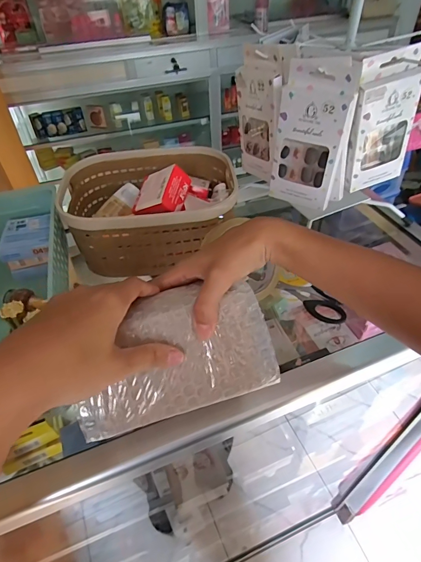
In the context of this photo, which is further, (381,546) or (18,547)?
(381,546)

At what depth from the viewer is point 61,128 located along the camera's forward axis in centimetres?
160.0

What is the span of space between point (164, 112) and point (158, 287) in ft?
5.188

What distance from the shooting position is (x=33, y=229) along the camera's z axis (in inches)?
17.68

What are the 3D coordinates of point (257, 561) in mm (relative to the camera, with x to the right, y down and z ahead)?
(142, 845, 1080)

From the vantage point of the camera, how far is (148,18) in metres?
1.591

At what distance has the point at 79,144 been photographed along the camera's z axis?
171.6 cm

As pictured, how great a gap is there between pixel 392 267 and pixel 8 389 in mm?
271

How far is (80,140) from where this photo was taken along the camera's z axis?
67.00 inches

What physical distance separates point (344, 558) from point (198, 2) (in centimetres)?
211.1

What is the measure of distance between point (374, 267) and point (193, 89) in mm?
1892

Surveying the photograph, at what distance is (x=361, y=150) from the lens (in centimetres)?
39.3

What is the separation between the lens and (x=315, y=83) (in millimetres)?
344

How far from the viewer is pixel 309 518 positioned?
1017 millimetres

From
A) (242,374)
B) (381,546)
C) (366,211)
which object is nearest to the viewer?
(242,374)

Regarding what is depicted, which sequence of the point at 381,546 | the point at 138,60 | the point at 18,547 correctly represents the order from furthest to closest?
the point at 138,60, the point at 381,546, the point at 18,547

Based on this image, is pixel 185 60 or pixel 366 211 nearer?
pixel 366 211

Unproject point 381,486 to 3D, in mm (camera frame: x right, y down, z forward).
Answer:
(423, 507, 884)

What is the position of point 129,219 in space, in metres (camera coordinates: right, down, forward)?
(-0.091, -0.069, 0.403)

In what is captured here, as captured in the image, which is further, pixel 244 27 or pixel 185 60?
pixel 244 27

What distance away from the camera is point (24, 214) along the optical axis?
0.477 meters

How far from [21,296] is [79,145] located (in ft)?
5.015

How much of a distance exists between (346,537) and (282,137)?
1244 millimetres
